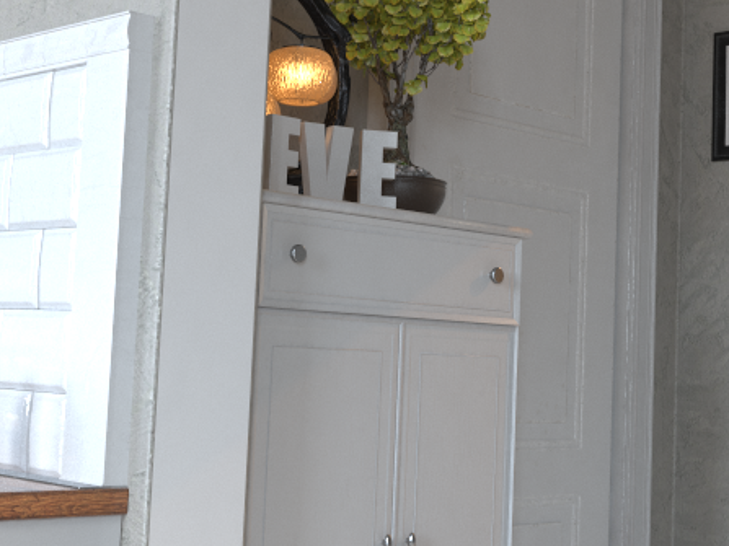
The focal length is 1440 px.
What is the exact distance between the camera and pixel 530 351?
3.25 metres

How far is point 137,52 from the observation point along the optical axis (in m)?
2.02

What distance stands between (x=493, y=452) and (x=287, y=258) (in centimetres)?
59

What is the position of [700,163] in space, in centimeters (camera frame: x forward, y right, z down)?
(368, 85, -28)

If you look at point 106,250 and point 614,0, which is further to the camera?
point 614,0

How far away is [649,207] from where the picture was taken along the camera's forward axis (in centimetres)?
352

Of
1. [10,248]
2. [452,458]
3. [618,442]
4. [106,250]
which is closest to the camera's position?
[106,250]

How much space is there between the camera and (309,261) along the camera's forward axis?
2230mm

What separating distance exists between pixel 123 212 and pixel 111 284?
0.10 m

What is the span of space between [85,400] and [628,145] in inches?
73.7

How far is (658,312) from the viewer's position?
11.9ft

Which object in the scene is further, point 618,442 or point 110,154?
point 618,442

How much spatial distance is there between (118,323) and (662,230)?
2.00 meters

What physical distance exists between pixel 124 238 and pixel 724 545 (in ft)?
6.88

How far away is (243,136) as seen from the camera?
6.86 ft

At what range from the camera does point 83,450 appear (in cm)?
201

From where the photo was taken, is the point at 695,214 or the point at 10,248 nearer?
the point at 10,248

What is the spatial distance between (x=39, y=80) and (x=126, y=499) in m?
0.64

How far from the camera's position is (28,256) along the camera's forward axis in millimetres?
2141

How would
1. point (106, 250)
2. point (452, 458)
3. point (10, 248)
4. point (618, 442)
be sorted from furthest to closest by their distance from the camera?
1. point (618, 442)
2. point (452, 458)
3. point (10, 248)
4. point (106, 250)

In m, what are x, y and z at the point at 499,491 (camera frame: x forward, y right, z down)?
(2.55, 0.24, 0.38)

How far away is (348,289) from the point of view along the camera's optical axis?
229 cm

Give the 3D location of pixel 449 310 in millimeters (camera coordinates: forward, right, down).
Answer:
(2458, 144, 63)
